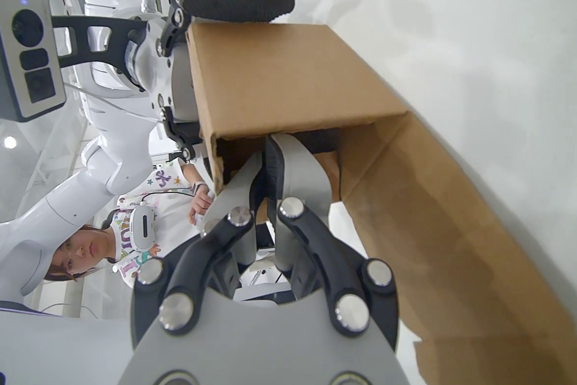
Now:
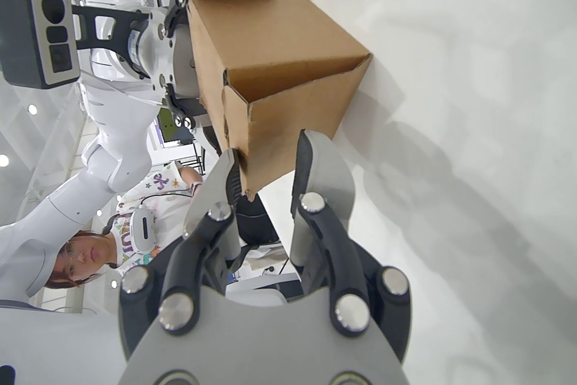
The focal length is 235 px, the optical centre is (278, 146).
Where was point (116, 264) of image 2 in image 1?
[114, 259]
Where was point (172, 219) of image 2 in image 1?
[172, 218]
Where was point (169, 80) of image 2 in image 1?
[167, 102]
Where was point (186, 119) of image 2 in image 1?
[185, 149]
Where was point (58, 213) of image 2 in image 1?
[55, 215]
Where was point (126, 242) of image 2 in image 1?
[126, 238]
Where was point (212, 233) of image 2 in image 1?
on the gripper
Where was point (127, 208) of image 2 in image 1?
[128, 203]
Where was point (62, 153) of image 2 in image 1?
[69, 137]
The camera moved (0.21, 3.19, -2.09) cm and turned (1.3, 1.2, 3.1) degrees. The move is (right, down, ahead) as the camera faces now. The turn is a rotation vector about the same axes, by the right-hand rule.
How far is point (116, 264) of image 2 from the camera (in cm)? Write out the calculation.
Match in image 1: (114, 259)
Lens distortion: too large to triangulate
Depth by eye ≈ 76.9 cm
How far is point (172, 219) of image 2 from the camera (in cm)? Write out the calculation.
Match in image 1: (172, 218)
Lens distortion: small
Without the rotation = (172, 218) rotated by (-1.3, -1.2, -3.1) degrees = (169, 230)
Parallax in y = 230 − 219 = 11 px
Pixels from centre = 230 − 146 = 84 px
Depth = (focal length × move down − pixels from centre × move ahead) / parallax = (235 × 3.19 − 84 × (-2.09)) / 11 = (749.65 − (-175.56)) / 11 = 925.21 / 11 = 84.1 cm
